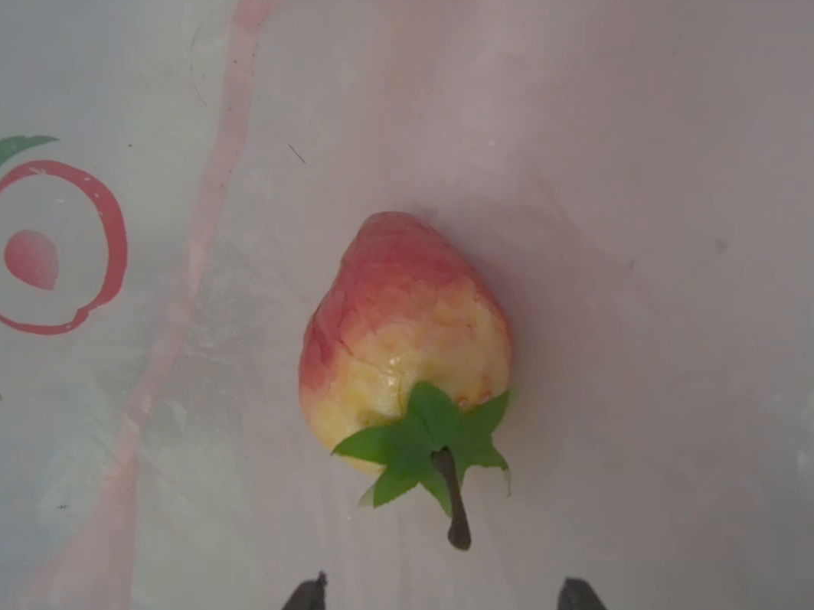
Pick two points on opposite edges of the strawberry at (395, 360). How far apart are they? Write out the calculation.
Real size ≈ 5.2 cm
Edge pixels: (312, 319), (502, 415)
Size in pixels = √((502 - 312)² + (415 - 319)²) = 213 px
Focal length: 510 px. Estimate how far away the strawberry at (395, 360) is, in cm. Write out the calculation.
Distance = focal length × real size / size in pixels = 510 × 5.2 / 213 = 12.5 cm
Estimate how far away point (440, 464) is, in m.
0.118
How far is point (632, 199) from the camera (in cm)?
12.0
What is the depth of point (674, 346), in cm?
11.6
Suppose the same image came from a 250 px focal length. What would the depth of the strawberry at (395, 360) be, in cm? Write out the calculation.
Distance = focal length × real size / size in pixels = 250 × 5.2 / 213 = 6.1 cm
